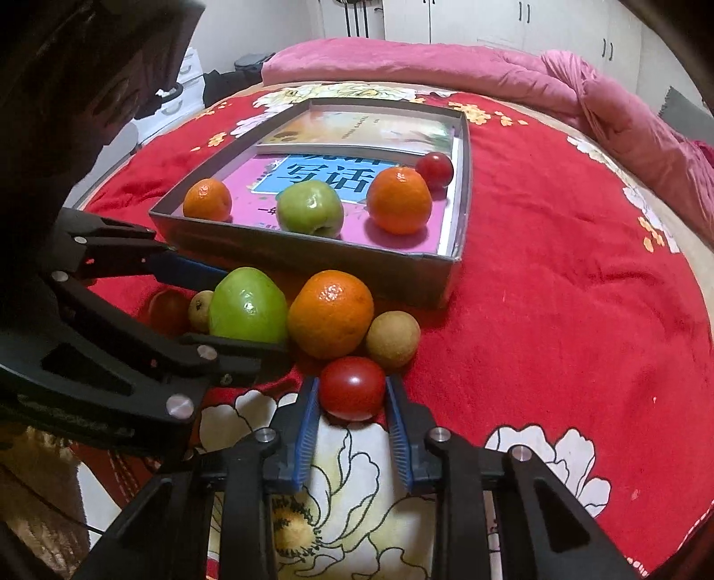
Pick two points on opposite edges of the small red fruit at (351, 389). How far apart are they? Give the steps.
Physical size ≈ 2.7 cm
Edge pixels: (348, 420), (355, 356)
Apparent size = sqrt((355 - 348)^2 + (420 - 356)^2) = 64 px
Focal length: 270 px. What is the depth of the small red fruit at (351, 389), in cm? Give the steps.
Distance from the camera = focal length * physical size / apparent size = 270 * 2.7 / 64 = 11.4 cm
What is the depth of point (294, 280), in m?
0.15
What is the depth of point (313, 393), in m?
0.10
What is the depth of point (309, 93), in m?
0.39
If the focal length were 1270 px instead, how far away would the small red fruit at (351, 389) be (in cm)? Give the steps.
Distance from the camera = focal length * physical size / apparent size = 1270 * 2.7 / 64 = 53.6 cm
